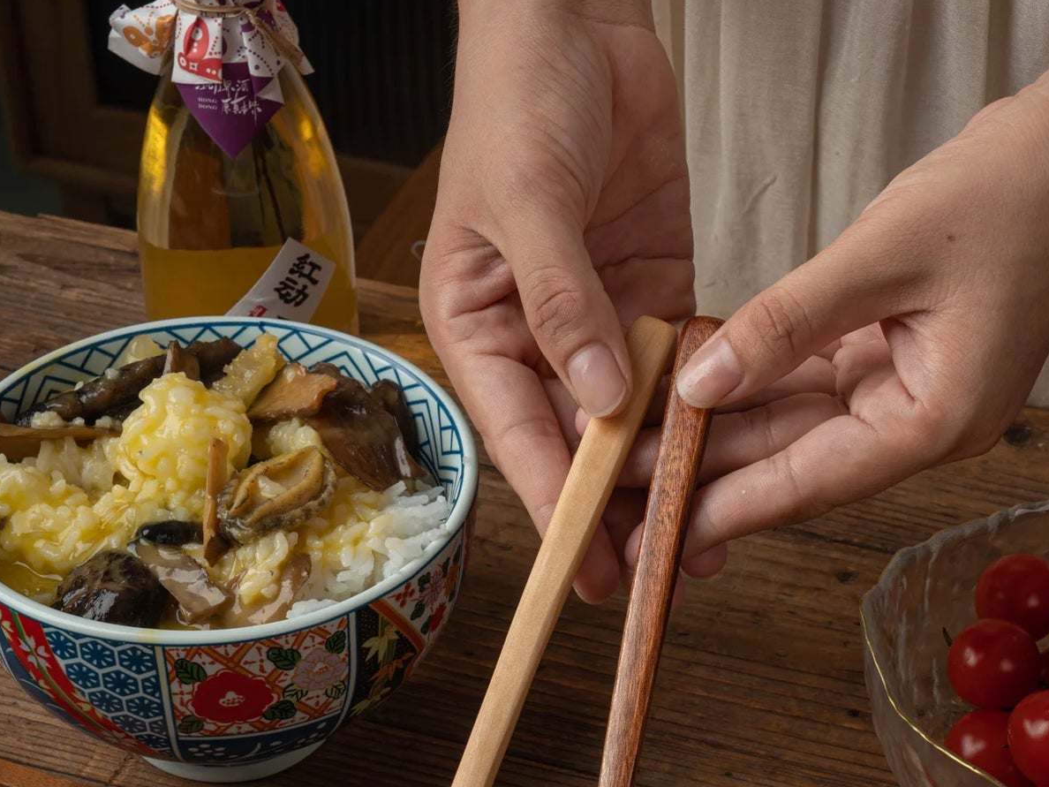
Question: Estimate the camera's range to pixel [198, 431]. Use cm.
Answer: About 69.0 cm.

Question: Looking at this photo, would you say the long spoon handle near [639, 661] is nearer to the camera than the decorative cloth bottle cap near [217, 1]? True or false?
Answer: True.

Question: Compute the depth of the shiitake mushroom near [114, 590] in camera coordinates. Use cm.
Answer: It's about 64.5 cm away.

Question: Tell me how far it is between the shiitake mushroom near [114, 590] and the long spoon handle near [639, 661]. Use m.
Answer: The distance is about 0.132 m.

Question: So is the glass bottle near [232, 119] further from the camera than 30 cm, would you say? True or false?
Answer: True.

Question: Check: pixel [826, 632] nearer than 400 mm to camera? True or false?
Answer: False.

